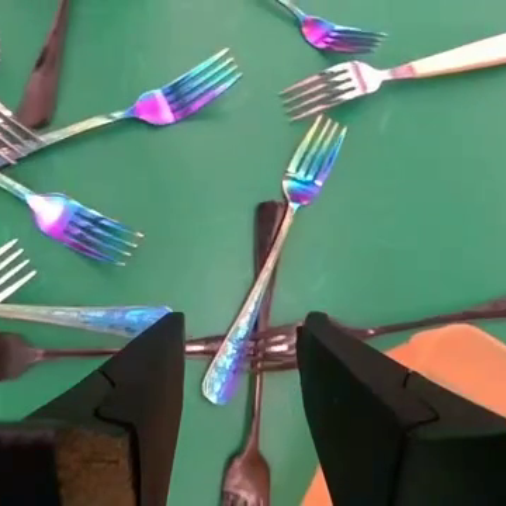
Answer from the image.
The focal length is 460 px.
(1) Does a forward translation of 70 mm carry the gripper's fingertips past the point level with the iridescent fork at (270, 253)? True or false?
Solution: False.
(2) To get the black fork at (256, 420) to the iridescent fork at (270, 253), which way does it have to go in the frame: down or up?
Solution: Up.
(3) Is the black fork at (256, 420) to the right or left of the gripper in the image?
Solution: Right.
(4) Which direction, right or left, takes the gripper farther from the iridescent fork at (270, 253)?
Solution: Left.
